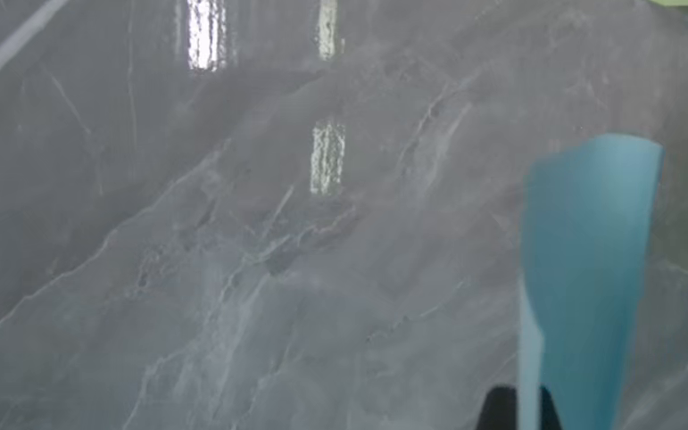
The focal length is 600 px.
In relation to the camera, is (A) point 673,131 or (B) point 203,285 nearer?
(A) point 673,131

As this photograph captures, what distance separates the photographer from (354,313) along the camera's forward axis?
0.656ft

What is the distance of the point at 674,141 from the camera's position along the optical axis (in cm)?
15.4

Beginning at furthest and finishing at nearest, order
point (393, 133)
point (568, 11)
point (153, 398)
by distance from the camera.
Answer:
point (153, 398) > point (393, 133) > point (568, 11)

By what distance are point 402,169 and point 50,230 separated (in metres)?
0.103

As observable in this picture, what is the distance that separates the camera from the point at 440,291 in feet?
0.625

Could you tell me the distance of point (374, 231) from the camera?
187 millimetres

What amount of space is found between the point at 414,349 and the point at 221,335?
0.059m

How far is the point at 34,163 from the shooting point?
20.1 cm

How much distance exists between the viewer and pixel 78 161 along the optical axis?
0.648ft

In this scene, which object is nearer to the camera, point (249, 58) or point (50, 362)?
point (249, 58)

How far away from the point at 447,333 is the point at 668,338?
7.0 cm

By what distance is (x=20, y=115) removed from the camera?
0.195 m

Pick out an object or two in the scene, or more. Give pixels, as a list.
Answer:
- blue page [584, 260]

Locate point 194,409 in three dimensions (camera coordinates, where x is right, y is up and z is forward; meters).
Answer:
(-0.042, -0.054, 0.226)

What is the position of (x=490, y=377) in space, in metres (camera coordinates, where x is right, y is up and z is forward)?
(0.048, -0.048, 0.200)

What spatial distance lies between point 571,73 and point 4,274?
6.88 inches

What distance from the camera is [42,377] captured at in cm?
23.2
